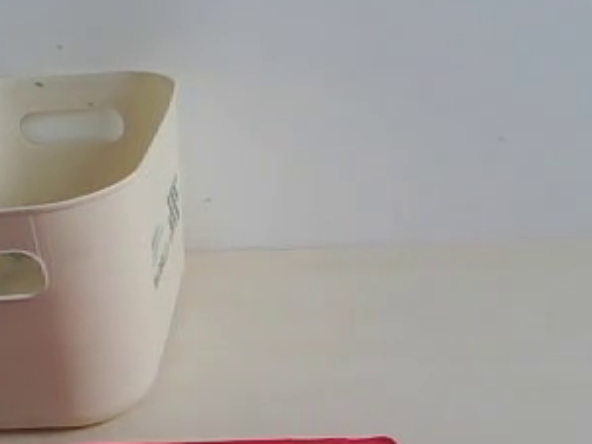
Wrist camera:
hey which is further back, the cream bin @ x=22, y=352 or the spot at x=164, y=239 spot at x=164, y=239
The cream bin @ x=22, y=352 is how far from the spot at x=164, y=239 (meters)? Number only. 0.129
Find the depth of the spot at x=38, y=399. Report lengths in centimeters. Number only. 52.8
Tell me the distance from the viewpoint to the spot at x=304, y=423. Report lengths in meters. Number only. 0.536
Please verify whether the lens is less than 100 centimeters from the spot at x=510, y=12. yes
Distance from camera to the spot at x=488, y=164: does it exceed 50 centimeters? yes
